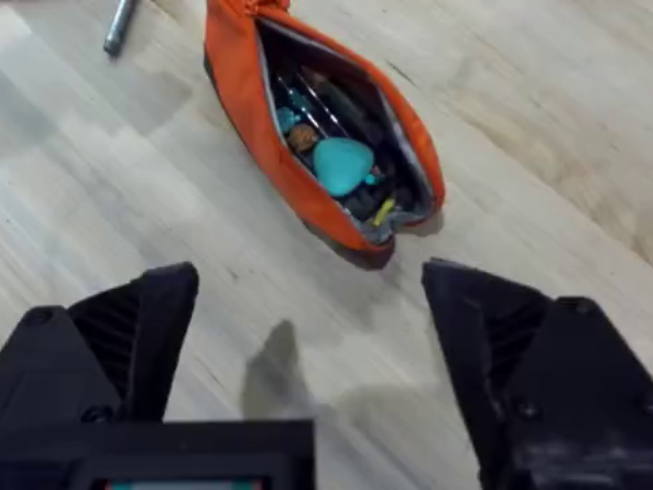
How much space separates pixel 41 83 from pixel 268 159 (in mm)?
245

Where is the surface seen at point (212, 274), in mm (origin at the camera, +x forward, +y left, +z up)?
(378, 87, -22)

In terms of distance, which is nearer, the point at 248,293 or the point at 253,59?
the point at 253,59

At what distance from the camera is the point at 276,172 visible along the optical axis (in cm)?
32.3

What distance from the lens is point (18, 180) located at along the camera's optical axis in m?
0.403

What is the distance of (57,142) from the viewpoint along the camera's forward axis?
408 mm

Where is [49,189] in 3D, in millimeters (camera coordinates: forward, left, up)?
(400, 228, 45)

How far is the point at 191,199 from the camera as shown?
392mm

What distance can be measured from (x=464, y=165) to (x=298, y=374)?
0.201 m

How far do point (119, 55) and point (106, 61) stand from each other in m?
0.012

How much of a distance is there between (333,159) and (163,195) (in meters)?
0.145

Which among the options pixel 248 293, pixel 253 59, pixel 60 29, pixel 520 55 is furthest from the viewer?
pixel 60 29

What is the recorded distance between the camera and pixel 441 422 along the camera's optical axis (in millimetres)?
348

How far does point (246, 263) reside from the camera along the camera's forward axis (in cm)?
37.8

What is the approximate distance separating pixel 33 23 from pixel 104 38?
0.071 m

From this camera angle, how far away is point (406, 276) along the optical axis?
0.370 meters

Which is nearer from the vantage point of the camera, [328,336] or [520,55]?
[328,336]

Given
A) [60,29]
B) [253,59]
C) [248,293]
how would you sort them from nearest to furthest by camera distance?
[253,59], [248,293], [60,29]

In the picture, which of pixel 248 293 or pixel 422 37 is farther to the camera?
pixel 422 37

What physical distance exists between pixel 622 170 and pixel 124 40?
41.8 cm

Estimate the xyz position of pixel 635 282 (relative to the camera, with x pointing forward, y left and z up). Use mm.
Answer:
(360, -218, -26)

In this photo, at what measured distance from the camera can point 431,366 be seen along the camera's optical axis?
14.01 inches

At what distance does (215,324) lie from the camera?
37.0cm
